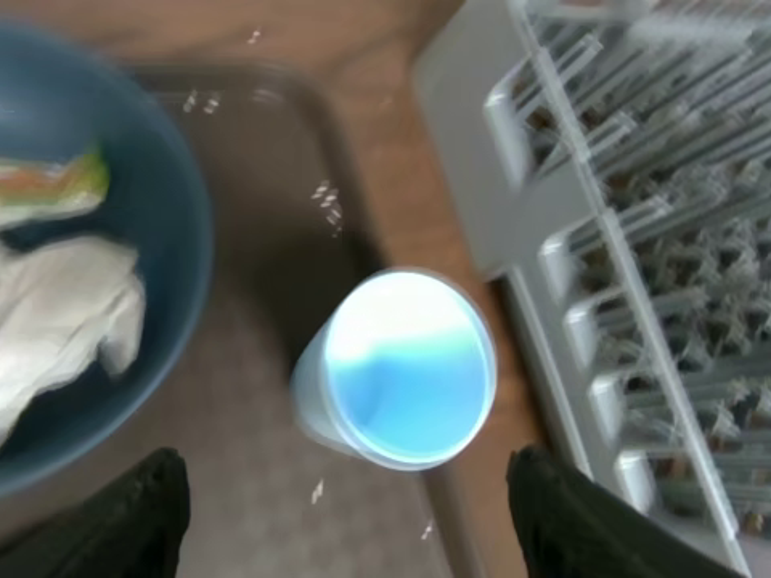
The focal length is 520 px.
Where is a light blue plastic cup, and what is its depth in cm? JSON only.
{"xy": [395, 371], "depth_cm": 24.8}
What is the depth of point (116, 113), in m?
0.24
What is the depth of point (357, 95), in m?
0.35
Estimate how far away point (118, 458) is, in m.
0.24
